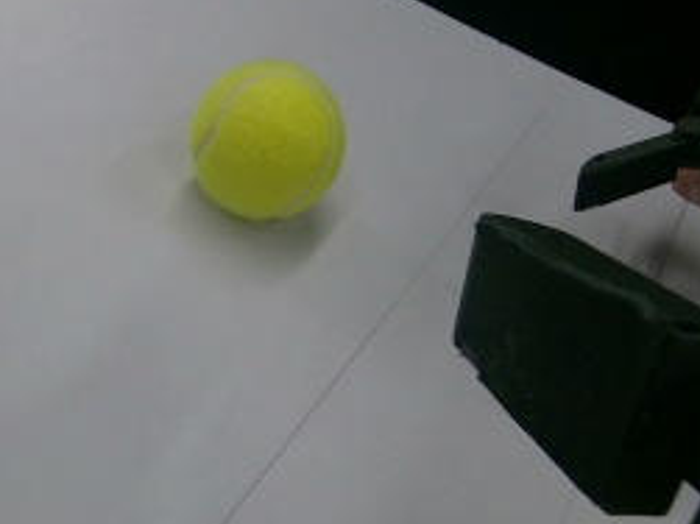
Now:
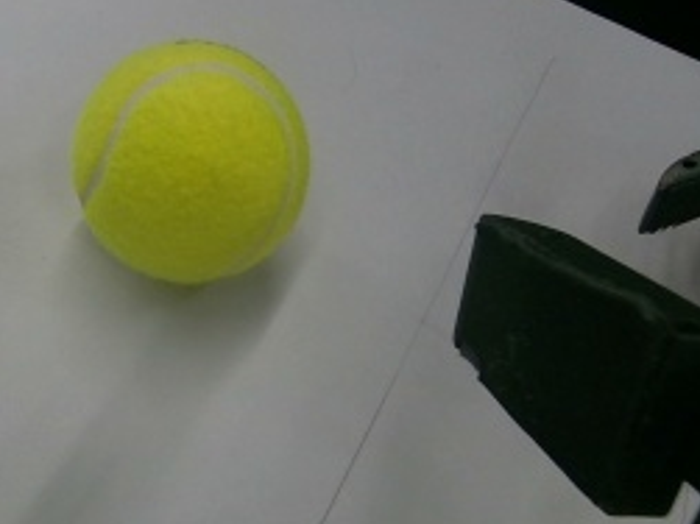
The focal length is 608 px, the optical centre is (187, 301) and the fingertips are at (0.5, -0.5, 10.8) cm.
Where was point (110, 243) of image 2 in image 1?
[211, 183]
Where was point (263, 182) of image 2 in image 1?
[313, 143]
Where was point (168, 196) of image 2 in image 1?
[254, 147]
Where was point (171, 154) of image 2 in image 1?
[259, 121]
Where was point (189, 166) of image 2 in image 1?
[269, 128]
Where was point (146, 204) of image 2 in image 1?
[240, 152]
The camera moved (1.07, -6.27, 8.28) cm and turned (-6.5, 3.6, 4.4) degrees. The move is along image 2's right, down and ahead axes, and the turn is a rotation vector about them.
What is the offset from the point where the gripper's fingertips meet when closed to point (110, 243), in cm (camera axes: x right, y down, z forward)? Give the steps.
In image 1: (211, 183)
Lens distortion: small
Corrected for the turn = (211, 183) rotated by (6.5, -3.6, -4.4) degrees = (161, 109)
Parallax in y = 109 - 243 = -134 px
Pixels from centre = 109 - 301 = -192 px
Depth = (focal length * move down - pixels from centre * move ahead) / parallax = (608 * (-6.27) - (-192) * 8.28) / (-134) = (-3812.16 - (-1589.76)) / (-134) = -2222.4 / (-134) = 16.6 cm
Right of the camera = (x - centre x) * depth / focal length = (110 - 187) * 16.6 / 608 = -2.1 cm
Down from the camera = (y - centre y) * depth / focal length = (243 - 301) * 16.6 / 608 = -1.6 cm
Offset = (right, down, depth) - fingertips = (-2.1, -1.6, 16.6) - (0.5, -0.5, 10.8) = (-2.6, -1.1, 5.8) cm
Between the fingers? no
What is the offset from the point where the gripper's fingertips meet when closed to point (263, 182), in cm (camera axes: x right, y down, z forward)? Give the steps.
In image 1: (313, 143)
Lens distortion: small
Corrected for the turn = (313, 143) rotated by (6.5, -3.6, -4.4) degrees = (262, 61)
Parallax in y = 61 - 182 = -121 px
Pixels from centre = 61 - 301 = -240 px
Depth = (focal length * move down - pixels from centre * move ahead) / parallax = (608 * (-6.27) - (-240) * 8.28) / (-121) = (-3812.16 - (-1987.2)) / (-121) = -1824.96 / (-121) = 15.1 cm
Right of the camera = (x - centre x) * depth / focal length = (263 - 187) * 15.1 / 608 = 1.9 cm
Down from the camera = (y - centre y) * depth / focal length = (182 - 301) * 15.1 / 608 = -3.0 cm
Offset = (right, down, depth) - fingertips = (1.9, -3.0, 15.1) - (0.5, -0.5, 10.8) = (1.4, -2.5, 4.3) cm
Between the fingers? no
